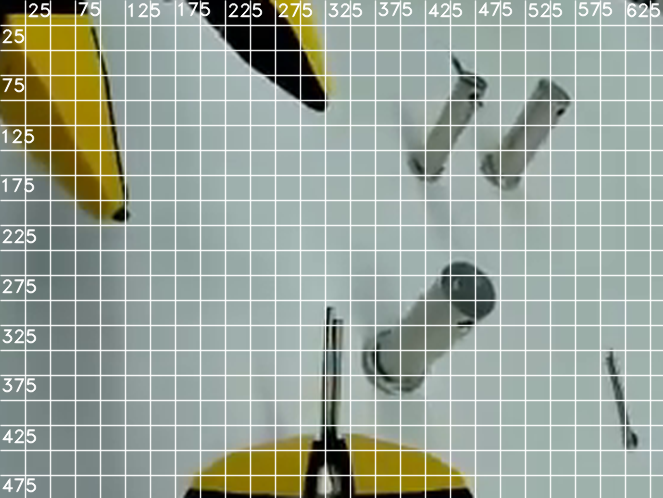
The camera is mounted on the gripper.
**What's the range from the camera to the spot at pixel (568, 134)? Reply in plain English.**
Roughly 328 mm from the viewpoint.

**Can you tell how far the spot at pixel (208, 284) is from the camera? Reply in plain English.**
199 mm.

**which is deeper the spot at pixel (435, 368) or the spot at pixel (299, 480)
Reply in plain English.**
The spot at pixel (435, 368) is more distant.

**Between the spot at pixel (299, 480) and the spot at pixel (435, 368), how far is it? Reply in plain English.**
Roughly 123 mm in a straight line.

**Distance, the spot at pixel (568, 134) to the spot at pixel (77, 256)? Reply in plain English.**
About 319 mm apart.

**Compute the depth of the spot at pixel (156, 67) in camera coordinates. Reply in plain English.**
262 mm.

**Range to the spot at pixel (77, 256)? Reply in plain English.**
189 mm, roughly.

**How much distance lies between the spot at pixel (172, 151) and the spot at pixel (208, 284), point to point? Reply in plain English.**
Looks like 74 mm.

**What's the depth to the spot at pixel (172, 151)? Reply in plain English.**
231 mm or so.

